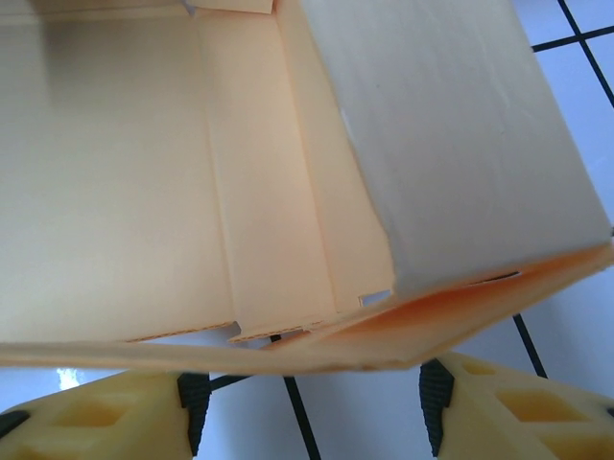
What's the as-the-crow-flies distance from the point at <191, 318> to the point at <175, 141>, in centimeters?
roughly 7.3 cm
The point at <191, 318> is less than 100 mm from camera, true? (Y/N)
N
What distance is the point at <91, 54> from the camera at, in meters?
roughly 0.161 m
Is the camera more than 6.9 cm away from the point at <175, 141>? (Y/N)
Y
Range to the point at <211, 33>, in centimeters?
roughly 17.0 cm
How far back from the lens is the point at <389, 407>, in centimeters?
roughly 14.7 cm
